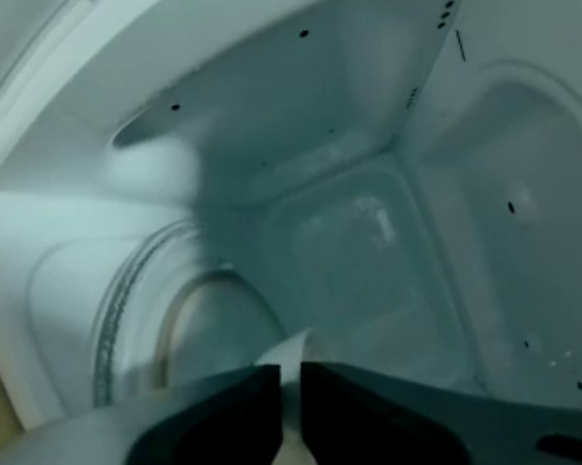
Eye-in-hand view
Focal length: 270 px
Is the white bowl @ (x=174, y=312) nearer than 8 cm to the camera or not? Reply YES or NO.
NO.
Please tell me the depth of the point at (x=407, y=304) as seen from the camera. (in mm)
252 mm.
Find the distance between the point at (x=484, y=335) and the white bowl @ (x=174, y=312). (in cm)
24.9 cm.
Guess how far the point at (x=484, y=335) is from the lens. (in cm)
20.2 cm.
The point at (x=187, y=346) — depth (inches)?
5.6 in.
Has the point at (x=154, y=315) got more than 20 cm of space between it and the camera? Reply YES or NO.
NO.
